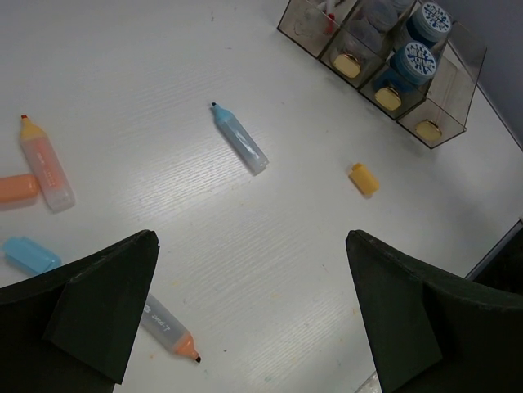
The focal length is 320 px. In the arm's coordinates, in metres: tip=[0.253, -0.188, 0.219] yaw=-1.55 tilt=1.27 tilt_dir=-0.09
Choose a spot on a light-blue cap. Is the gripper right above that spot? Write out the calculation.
Light-blue cap: at (26, 254)
Where the gripper would land: (194, 284)
Error right in the picture ≈ -0.150 m
Error up in the picture ≈ 0.020 m
Picture right, in the arm's axes = (cos(yaw), sin(yaw)) = (cos(-1.55), sin(-1.55)) = (0.021, -1.000)
Picture up, in the arm's axes = (-sin(yaw), cos(yaw)) = (1.000, 0.021)
Move = error right × picture right + error up × picture up = -0.150 × (0.021, -1.000) + 0.020 × (1.000, 0.021) = (0.017, 0.150) m
Goal = tip + move = (0.253, -0.188) + (0.017, 0.150) = (0.270, -0.038) m
Length of the move = √(0.017² + 0.150²) = 0.151 m
Lined up (within 0.02 m)? 0.151 ≥ 0.02, so no
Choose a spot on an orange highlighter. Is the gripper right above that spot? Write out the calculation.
Orange highlighter: at (41, 155)
Where the gripper would land: (194, 284)
Error right in the picture ≈ -0.158 m
Error up in the picture ≈ 0.115 m
Picture right, in the arm's axes = (cos(yaw), sin(yaw)) = (cos(-1.55), sin(-1.55)) = (0.021, -1.000)
Picture up, in the arm's axes = (-sin(yaw), cos(yaw)) = (1.000, 0.021)
Move = error right × picture right + error up × picture up = -0.158 × (0.021, -1.000) + 0.115 × (1.000, 0.021) = (0.112, 0.160) m
Goal = tip + move = (0.253, -0.188) + (0.112, 0.160) = (0.365, -0.028) m
Length of the move = √(0.112² + 0.160²) = 0.195 m
Lined up (within 0.02 m)? 0.195 ≥ 0.02, so no
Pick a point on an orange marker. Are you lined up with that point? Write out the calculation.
Orange marker: at (20, 187)
Where the gripper would land: (194, 284)
Error right in the picture ≈ -0.166 m
Error up in the picture ≈ 0.079 m
Picture right, in the arm's axes = (cos(yaw), sin(yaw)) = (cos(-1.55), sin(-1.55)) = (0.021, -1.000)
Picture up, in the arm's axes = (-sin(yaw), cos(yaw)) = (1.000, 0.021)
Move = error right × picture right + error up × picture up = -0.166 × (0.021, -1.000) + 0.079 × (1.000, 0.021) = (0.076, 0.168) m
Goal = tip + move = (0.253, -0.188) + (0.076, 0.168) = (0.329, -0.020) m
Length of the move = √(0.076² + 0.168²) = 0.184 m
Lined up (within 0.02 m)? 0.184 ≥ 0.02, so no
